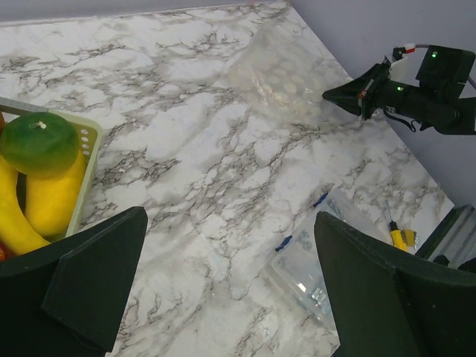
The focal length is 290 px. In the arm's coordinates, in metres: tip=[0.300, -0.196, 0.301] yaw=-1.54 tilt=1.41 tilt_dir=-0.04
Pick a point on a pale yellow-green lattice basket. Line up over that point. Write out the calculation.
Pale yellow-green lattice basket: at (89, 145)
Spot straight below the gripper: (155, 297)
Offset right in the image ≈ -0.114 m
Offset up in the image ≈ 0.165 m
Image right, in the arm's axes = (cos(yaw), sin(yaw)) = (cos(-1.54), sin(-1.54)) = (0.031, -1.000)
Image up, in the arm's axes = (-sin(yaw), cos(yaw)) = (1.000, 0.031)
Move = offset right · image right + offset up · image up = -0.114 · (0.031, -1.000) + 0.165 · (1.000, 0.031) = (0.161, 0.119) m
Target = tip + move = (0.300, -0.196) + (0.161, 0.119) = (0.461, -0.077) m
Length of the move = √(0.161² + 0.119²) = 0.200 m
Lined up before moving (within 0.02 m)? 0.200 ≥ 0.02, so no
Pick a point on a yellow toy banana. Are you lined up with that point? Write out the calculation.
Yellow toy banana: at (48, 198)
Spot straight below the gripper: (155, 297)
Offset right in the image ≈ -0.139 m
Offset up in the image ≈ 0.090 m
Image right, in the arm's axes = (cos(yaw), sin(yaw)) = (cos(-1.54), sin(-1.54)) = (0.031, -1.000)
Image up, in the arm's axes = (-sin(yaw), cos(yaw)) = (1.000, 0.031)
Move = offset right · image right + offset up · image up = -0.139 · (0.031, -1.000) + 0.090 · (1.000, 0.031) = (0.086, 0.142) m
Target = tip + move = (0.300, -0.196) + (0.086, 0.142) = (0.386, -0.054) m
Length of the move = √(0.086² + 0.142²) = 0.166 m
Lined up (within 0.02 m)? 0.166 ≥ 0.02, so no
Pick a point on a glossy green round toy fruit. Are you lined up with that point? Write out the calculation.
Glossy green round toy fruit: at (39, 143)
Spot straight below the gripper: (155, 297)
Offset right in the image ≈ -0.150 m
Offset up in the image ≈ 0.125 m
Image right, in the arm's axes = (cos(yaw), sin(yaw)) = (cos(-1.54), sin(-1.54)) = (0.031, -1.000)
Image up, in the arm's axes = (-sin(yaw), cos(yaw)) = (1.000, 0.031)
Move = offset right · image right + offset up · image up = -0.150 · (0.031, -1.000) + 0.125 · (1.000, 0.031) = (0.120, 0.154) m
Target = tip + move = (0.300, -0.196) + (0.120, 0.154) = (0.420, -0.042) m
Length of the move = √(0.120² + 0.154²) = 0.195 m
Lined up (within 0.02 m)? 0.195 ≥ 0.02, so no
